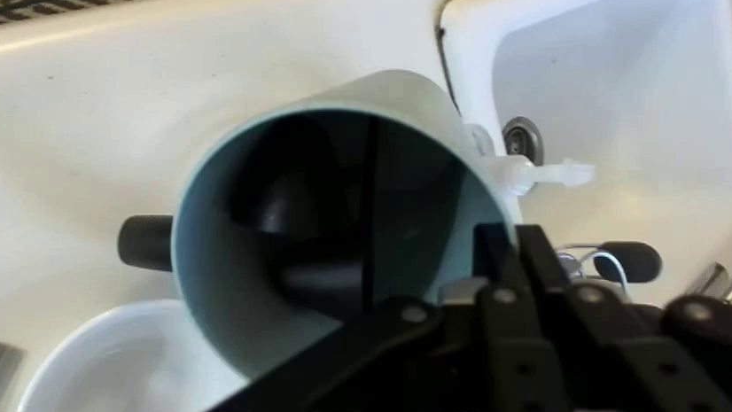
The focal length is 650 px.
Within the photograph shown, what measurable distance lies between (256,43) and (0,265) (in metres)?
0.20

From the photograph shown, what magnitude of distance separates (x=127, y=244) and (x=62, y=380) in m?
0.08

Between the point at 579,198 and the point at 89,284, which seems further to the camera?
the point at 579,198

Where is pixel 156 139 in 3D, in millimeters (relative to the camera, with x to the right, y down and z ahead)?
(-127, -40, 399)

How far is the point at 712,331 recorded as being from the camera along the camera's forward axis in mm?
113

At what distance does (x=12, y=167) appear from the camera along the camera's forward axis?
35.2 centimetres

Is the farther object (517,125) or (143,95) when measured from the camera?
(517,125)

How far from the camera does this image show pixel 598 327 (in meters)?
0.12

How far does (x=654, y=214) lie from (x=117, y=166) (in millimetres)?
832

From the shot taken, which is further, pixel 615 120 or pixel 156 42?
pixel 615 120

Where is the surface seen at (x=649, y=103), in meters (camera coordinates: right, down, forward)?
(0.435, -0.158, 0.977)

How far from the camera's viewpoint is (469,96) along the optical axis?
0.57 meters

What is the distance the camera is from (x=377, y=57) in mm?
507

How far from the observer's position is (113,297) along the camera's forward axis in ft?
1.27

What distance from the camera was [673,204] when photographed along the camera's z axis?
0.98 m

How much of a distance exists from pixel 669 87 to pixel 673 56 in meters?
0.05

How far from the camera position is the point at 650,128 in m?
0.99
